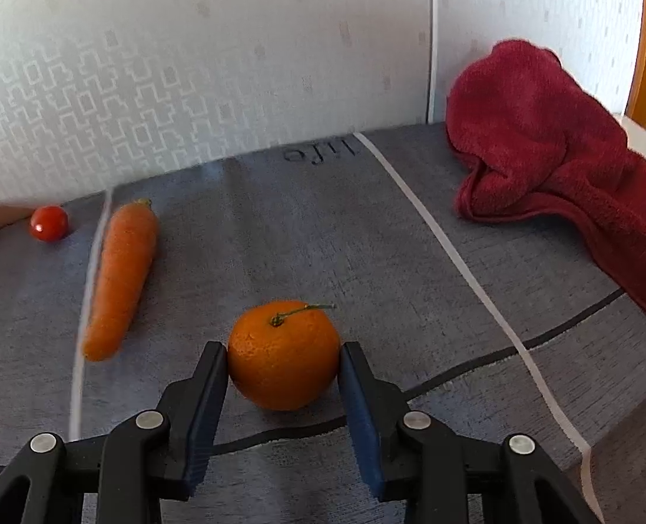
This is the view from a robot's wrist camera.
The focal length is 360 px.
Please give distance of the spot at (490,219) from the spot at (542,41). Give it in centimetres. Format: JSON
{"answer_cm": 22.6}
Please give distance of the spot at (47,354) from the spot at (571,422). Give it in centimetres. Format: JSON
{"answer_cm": 24.4}
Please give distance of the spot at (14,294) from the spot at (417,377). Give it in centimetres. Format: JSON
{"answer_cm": 23.8}
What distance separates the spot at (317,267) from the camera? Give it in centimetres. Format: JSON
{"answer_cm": 17.5}
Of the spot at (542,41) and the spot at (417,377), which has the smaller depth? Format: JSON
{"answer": "spot at (417,377)"}
